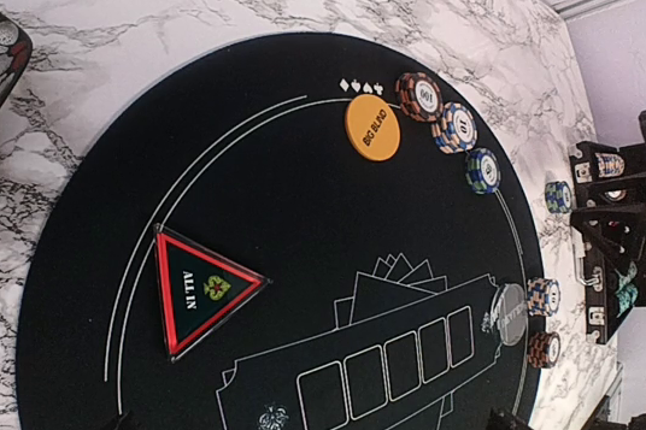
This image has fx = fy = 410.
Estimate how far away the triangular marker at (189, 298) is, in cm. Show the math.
Physical span ~ 5.4 cm
Endpoints: (166, 345), (213, 251)
Apparent span = sqrt((213 - 166)**2 + (345 - 251)**2) = 105 px
Depth = focal length * physical span / apparent span = 410 * 5.4 / 105 = 21.1 cm
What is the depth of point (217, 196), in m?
0.21
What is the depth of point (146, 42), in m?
0.20
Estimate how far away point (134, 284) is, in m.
0.19
